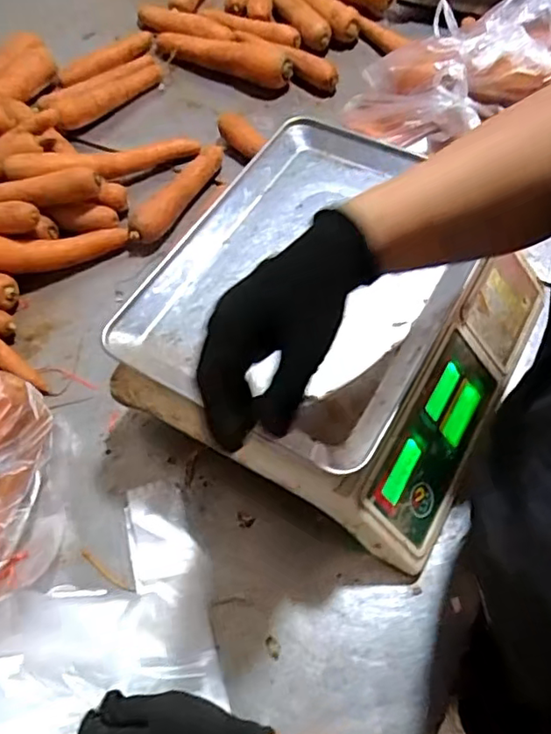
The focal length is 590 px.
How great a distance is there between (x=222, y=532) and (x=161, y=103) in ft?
2.06

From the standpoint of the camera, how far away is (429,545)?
48.6 cm

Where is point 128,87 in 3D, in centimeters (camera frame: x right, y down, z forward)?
(-20.9, -39.8, 84.6)

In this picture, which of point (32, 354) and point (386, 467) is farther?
point (32, 354)

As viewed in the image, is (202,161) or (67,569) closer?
(67,569)

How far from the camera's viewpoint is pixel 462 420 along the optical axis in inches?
20.84

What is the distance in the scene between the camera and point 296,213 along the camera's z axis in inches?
22.01

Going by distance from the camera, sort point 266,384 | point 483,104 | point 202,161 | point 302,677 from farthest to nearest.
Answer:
point 202,161, point 483,104, point 302,677, point 266,384

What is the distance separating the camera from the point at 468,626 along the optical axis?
472 millimetres

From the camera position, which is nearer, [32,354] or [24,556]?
[24,556]

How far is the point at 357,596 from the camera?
0.48 meters

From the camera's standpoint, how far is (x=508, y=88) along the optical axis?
0.61 metres

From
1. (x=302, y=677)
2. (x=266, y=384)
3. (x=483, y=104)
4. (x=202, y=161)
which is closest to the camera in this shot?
(x=266, y=384)

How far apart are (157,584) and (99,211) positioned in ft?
1.42

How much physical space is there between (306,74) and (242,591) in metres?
0.69

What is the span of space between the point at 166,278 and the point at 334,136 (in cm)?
24.1

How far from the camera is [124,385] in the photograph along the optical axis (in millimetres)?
511

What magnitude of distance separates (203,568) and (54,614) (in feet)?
0.40

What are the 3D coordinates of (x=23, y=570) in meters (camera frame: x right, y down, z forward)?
(-0.221, 0.179, 0.520)

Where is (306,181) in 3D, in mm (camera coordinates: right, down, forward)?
(30, -182, 580)

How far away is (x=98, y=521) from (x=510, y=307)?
43.8 cm

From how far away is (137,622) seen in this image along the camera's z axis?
472mm

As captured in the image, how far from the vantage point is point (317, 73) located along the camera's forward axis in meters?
0.83
